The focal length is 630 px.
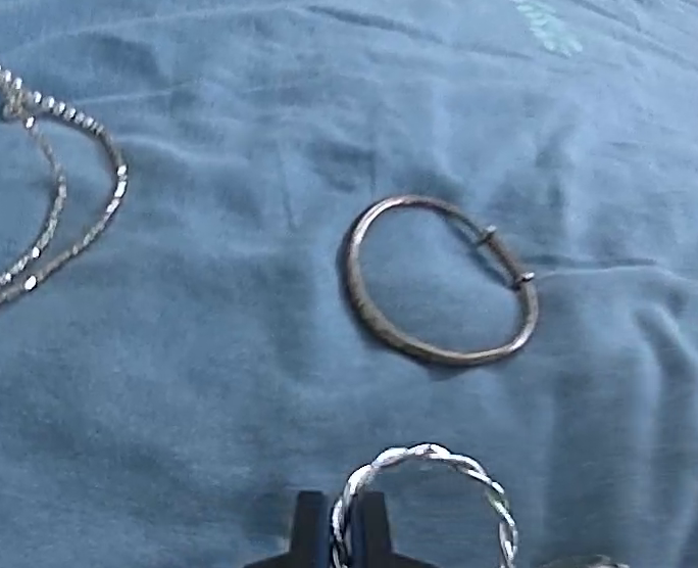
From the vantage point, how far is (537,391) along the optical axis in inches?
7.50

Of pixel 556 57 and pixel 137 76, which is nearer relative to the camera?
pixel 137 76

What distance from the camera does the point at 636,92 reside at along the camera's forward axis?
14.79 inches

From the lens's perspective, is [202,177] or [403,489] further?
[202,177]

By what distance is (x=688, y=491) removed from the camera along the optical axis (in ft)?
0.577

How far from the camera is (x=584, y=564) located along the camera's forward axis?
15.2 centimetres

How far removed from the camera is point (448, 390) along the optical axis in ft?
0.606

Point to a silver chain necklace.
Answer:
(46,236)

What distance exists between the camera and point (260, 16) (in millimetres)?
294

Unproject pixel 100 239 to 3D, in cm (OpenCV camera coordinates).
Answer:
(-7.7, -1.5, 18.5)

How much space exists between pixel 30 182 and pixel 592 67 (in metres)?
0.344

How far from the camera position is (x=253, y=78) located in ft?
0.845

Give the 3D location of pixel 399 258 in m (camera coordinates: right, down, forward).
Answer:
(0.017, -0.009, 0.212)

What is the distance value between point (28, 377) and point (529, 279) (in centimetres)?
16.8

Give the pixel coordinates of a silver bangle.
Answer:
(438, 296)

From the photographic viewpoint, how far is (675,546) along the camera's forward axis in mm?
164

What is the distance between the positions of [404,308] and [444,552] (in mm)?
78

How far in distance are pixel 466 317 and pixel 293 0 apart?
21.1 cm

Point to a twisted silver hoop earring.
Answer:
(458, 511)

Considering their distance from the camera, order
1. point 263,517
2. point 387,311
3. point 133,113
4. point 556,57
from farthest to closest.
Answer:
point 556,57, point 133,113, point 387,311, point 263,517
